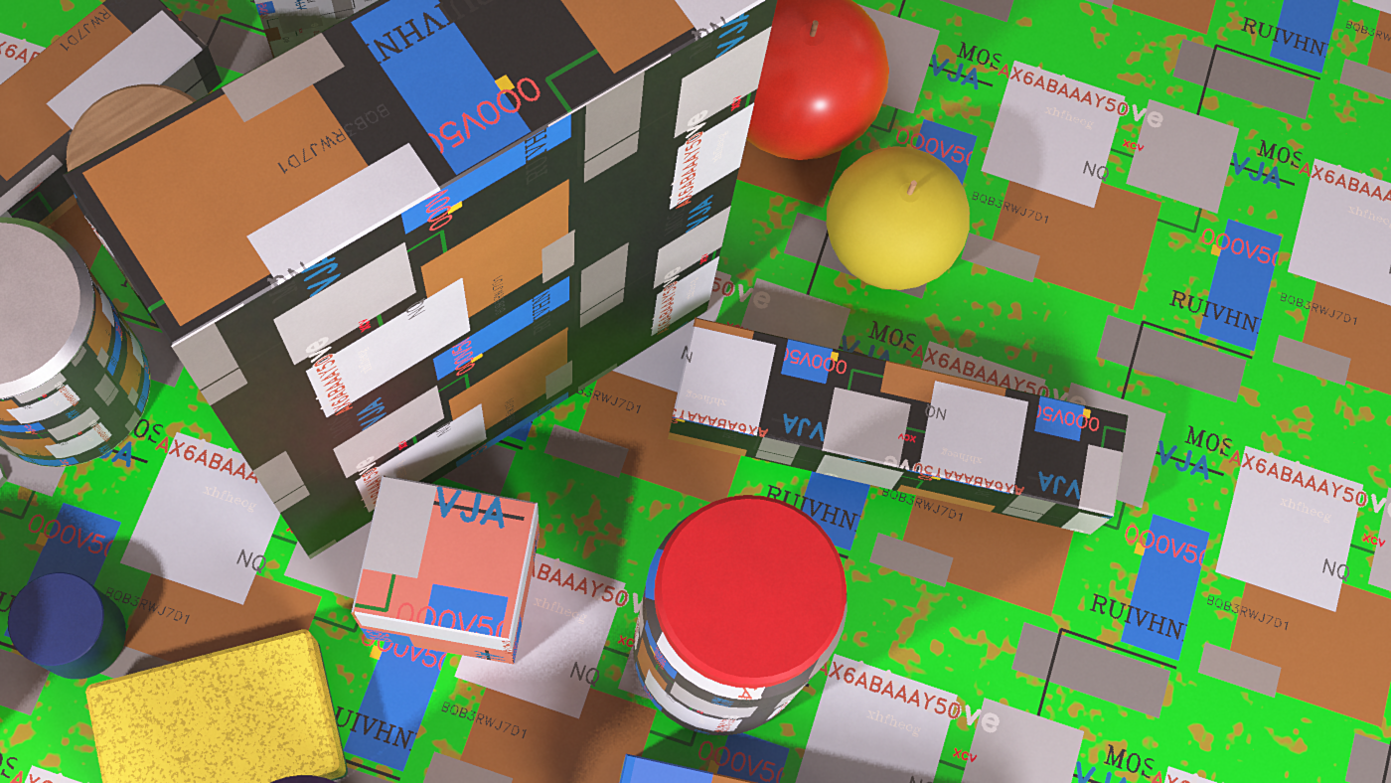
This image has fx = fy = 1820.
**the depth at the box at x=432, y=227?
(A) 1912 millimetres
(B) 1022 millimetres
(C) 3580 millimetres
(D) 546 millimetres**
D

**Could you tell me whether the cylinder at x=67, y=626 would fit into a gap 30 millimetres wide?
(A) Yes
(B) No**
B

